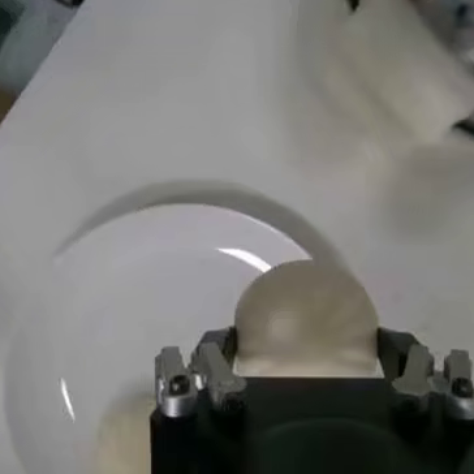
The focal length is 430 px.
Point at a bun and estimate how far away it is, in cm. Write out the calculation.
Location: (305, 318)
Edges: (235, 319), (376, 319)
Apparent size = 376 - 235 = 141 px
Physical size: about 7.6 cm
Depth = focal length * physical size / apparent size = 430 * 7.6 / 141 = 23.2 cm
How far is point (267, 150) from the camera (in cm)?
41.4
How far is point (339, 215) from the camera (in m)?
0.427
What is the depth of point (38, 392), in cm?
38.8
